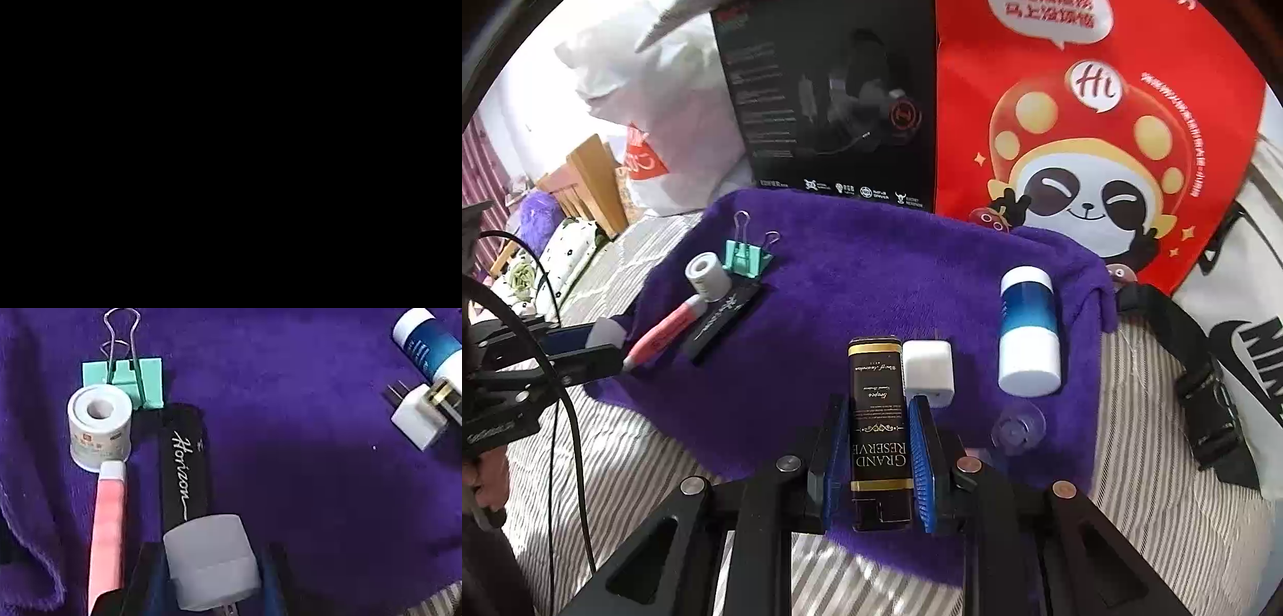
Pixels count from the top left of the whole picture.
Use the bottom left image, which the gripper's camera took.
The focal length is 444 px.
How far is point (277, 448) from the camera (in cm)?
23.1
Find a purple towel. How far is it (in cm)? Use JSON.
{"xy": [292, 375], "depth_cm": 26.9}
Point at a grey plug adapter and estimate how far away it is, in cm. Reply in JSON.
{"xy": [212, 563], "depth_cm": 10.9}
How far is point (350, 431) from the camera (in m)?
0.25
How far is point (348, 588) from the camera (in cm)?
18.9
